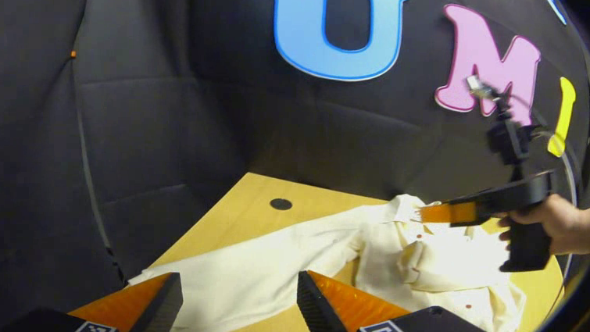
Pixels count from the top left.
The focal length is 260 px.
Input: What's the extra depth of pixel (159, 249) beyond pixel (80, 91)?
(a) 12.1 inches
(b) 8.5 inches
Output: (a) 12.1 inches
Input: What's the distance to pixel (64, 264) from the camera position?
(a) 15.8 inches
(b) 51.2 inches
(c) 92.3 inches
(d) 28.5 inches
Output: (a) 15.8 inches
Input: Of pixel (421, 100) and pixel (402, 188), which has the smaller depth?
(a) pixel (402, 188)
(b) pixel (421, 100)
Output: (b) pixel (421, 100)
